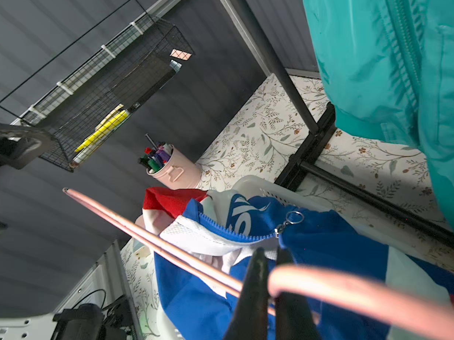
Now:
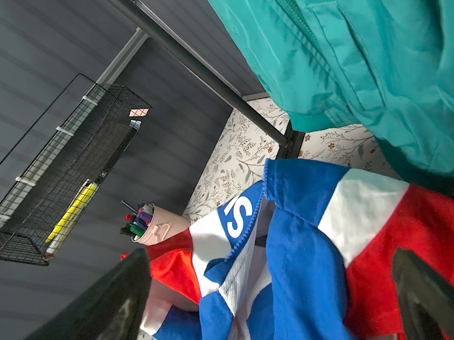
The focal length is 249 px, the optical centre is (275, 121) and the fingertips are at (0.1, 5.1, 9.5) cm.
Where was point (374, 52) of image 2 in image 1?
out of view
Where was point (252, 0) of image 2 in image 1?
out of view
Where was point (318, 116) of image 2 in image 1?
[372, 125]
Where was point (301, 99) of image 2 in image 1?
[363, 104]
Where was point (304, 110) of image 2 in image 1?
[360, 115]
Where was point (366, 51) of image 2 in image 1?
out of view
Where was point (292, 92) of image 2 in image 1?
[357, 94]
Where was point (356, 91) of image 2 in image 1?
[440, 124]
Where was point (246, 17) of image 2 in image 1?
[338, 3]
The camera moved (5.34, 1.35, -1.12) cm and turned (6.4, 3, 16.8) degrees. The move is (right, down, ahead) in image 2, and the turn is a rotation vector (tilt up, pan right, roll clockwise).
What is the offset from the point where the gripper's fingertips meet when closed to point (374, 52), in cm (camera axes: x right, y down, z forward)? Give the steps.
Same point in image 1: out of view, so can't triangulate
Estimated depth: about 18.9 cm
Right of the camera: about 7.5 cm
Down from the camera: about -4.9 cm
Offset = (right, down, depth) - fingertips = (7.5, -4.9, 18.9) - (0.1, 5.1, 9.5) = (7.4, -10.0, 9.4) cm
Between the fingers? no
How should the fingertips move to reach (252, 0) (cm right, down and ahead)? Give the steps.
Same point in image 1: out of view, so can't triangulate
Estimated depth: about 24.2 cm
Right of the camera: about -2.2 cm
Down from the camera: about -11.0 cm
Offset = (right, down, depth) - fingertips = (-2.2, -11.0, 24.2) - (0.1, 5.1, 9.5) = (-2.3, -16.1, 14.7) cm
Between the fingers? no
